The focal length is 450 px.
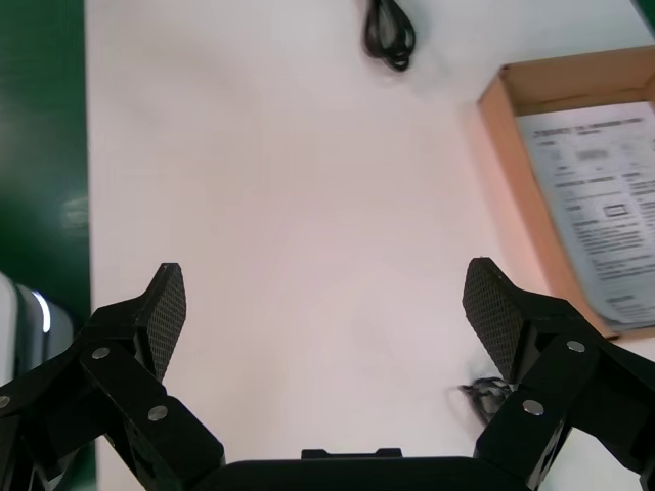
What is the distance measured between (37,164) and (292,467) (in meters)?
1.306

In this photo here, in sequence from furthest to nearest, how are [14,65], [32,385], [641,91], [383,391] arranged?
[14,65], [641,91], [383,391], [32,385]

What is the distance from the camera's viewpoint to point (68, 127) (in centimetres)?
115.9

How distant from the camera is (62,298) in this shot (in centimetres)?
99.0

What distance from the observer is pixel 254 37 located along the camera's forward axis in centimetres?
45.2

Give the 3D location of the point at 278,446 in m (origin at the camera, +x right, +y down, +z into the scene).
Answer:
(-0.036, 0.146, 0.319)

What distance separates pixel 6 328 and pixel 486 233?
691mm

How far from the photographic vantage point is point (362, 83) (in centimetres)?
45.0

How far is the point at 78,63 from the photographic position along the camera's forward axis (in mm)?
1243

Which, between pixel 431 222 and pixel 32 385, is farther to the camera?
pixel 431 222

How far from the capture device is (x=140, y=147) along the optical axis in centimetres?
39.3

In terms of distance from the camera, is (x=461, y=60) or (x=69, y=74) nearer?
(x=461, y=60)

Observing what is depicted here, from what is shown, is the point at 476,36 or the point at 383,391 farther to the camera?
the point at 476,36

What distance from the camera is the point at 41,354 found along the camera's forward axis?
0.737 metres

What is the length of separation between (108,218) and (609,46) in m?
0.555

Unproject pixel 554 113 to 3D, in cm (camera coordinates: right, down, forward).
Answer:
(22.5, -13.2, 46.1)

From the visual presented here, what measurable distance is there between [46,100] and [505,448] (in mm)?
1441

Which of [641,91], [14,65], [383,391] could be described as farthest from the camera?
[14,65]

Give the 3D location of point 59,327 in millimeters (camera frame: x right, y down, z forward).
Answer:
(-520, 160, 826)

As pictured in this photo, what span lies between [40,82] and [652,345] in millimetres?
1460

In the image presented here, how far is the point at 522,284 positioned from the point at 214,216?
0.885 feet

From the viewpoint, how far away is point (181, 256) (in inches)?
14.26

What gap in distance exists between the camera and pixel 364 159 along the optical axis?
0.420 m
